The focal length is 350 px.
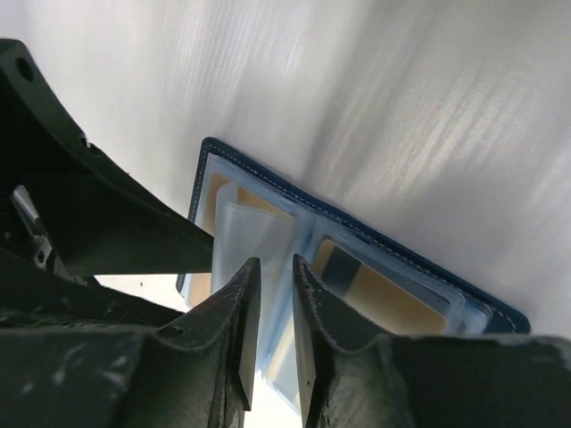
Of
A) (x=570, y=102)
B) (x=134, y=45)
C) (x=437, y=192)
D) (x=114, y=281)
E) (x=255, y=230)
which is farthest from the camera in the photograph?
(x=114, y=281)

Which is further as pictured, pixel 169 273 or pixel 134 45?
pixel 134 45

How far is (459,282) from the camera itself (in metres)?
0.120

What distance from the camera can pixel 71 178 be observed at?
0.130m

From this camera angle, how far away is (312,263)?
0.496ft

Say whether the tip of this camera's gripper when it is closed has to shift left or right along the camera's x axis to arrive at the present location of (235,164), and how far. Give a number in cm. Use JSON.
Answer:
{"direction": "left", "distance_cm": 2.1}

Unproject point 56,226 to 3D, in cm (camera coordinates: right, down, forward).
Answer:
(-9.4, 0.4, 14.3)

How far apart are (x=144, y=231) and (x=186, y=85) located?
8.3 centimetres

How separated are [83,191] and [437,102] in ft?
0.434

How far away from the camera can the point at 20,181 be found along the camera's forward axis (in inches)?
5.04

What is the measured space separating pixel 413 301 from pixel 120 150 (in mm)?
206

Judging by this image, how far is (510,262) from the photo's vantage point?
110 millimetres

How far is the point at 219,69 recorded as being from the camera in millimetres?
168

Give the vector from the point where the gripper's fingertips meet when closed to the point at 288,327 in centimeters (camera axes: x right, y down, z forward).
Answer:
(0.5, 3.2, 1.7)

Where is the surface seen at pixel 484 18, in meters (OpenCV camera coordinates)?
(0.058, -0.058, 0.101)

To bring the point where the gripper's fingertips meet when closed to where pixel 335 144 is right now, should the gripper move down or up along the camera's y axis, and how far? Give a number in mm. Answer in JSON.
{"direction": "up", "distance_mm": 49}

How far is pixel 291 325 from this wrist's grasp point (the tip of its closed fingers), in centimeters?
3.6

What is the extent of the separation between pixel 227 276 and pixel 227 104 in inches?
3.23

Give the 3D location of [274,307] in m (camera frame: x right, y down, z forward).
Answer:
(-0.005, 0.042, 0.164)

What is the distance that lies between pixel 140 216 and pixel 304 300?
8.6cm

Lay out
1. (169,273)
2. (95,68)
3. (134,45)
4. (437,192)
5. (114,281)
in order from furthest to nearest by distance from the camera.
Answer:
(114,281), (95,68), (134,45), (169,273), (437,192)

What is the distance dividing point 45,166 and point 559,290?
0.176m

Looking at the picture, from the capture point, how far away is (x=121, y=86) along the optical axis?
0.722ft

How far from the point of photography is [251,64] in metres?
0.156

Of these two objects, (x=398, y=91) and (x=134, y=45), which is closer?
(x=398, y=91)

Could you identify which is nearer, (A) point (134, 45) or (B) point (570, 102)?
(B) point (570, 102)

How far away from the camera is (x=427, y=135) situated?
0.117m
